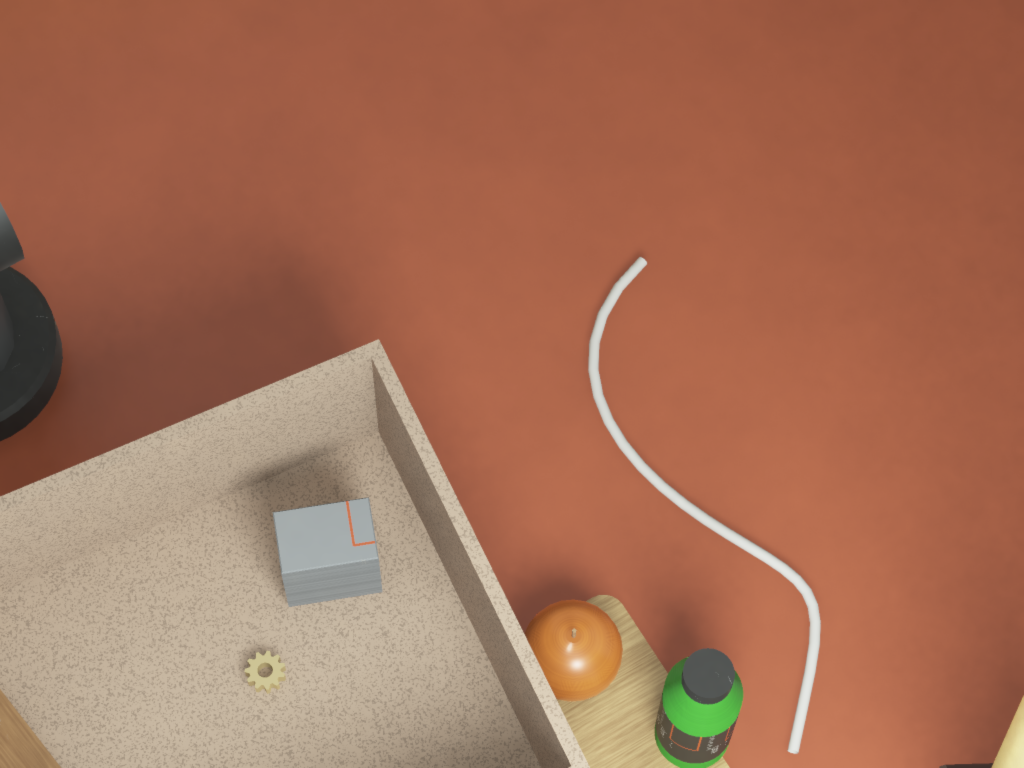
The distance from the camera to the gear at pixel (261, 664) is 1.5 m.
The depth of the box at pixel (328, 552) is 1.5 m.
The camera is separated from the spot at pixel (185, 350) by 1.6 m.
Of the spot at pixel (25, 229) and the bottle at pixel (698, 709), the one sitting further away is the spot at pixel (25, 229).
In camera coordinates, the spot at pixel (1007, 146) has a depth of 1.7 m.
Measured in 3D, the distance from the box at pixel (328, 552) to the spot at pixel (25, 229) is 0.3 m.
